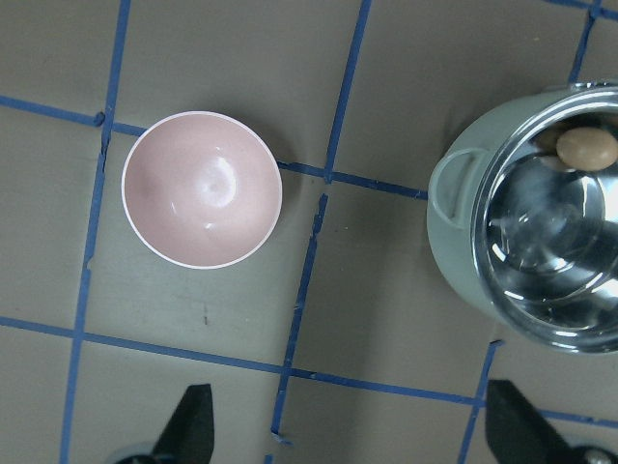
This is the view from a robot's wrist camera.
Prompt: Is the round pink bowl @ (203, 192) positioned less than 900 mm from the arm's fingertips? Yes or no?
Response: Yes

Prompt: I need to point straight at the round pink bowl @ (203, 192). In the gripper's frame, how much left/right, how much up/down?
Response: 131 mm left / 67 mm up

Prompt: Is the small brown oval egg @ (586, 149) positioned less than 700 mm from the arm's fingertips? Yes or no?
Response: Yes

